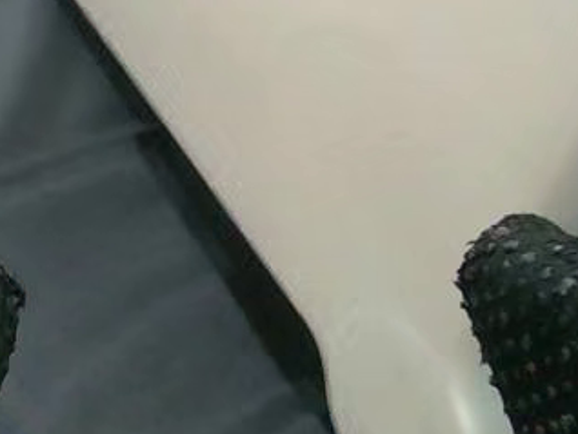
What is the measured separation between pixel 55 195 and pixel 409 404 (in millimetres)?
138

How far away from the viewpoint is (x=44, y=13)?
13.40 inches

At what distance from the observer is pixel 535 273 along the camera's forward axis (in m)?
0.090

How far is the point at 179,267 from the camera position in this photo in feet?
0.830

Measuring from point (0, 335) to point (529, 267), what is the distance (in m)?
0.064

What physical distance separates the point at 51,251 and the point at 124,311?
3.3 centimetres

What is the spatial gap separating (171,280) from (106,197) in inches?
1.65

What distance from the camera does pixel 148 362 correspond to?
224mm

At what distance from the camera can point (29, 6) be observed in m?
0.342

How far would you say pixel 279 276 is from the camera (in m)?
0.254

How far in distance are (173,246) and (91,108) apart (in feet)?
0.254

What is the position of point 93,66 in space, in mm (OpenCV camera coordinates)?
(-86, -67, 316)

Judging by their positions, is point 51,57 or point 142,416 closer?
point 142,416

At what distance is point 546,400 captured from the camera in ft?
0.275

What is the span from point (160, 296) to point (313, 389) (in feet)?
0.189

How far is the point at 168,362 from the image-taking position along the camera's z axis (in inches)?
8.89

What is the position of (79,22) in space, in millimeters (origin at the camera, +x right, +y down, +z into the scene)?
(-100, -93, 342)

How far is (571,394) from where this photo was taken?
8.0 centimetres

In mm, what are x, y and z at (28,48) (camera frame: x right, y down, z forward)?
(-116, -76, 316)

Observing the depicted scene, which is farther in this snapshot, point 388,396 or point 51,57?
point 51,57
